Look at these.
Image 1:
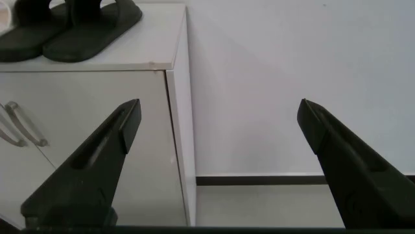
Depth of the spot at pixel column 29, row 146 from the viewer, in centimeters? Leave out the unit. 40.1
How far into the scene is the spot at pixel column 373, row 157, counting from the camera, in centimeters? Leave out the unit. 7.9
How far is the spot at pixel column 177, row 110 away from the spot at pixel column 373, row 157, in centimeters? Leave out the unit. 27.3
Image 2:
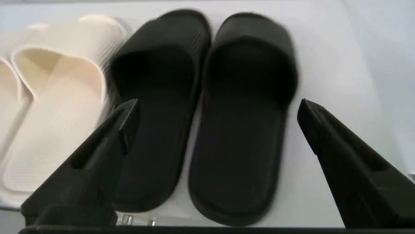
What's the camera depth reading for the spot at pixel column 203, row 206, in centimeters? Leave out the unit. 21.4
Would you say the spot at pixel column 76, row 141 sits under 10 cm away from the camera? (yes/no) no
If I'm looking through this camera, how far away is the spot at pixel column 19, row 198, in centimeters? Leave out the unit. 21.9
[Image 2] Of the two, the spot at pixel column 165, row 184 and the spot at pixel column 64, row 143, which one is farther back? spot at pixel column 64, row 143
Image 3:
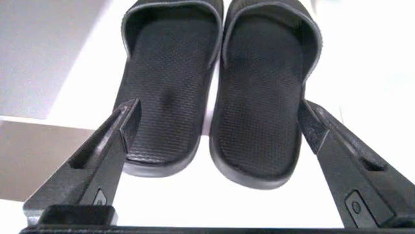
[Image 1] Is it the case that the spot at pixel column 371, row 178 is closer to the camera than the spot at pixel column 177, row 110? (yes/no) yes
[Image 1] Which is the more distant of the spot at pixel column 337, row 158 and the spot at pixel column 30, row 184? spot at pixel column 30, row 184
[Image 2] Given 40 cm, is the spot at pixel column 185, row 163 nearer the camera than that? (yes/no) yes
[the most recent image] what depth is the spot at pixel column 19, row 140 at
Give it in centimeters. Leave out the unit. 16.1
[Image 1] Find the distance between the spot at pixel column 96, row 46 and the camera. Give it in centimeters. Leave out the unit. 29.7
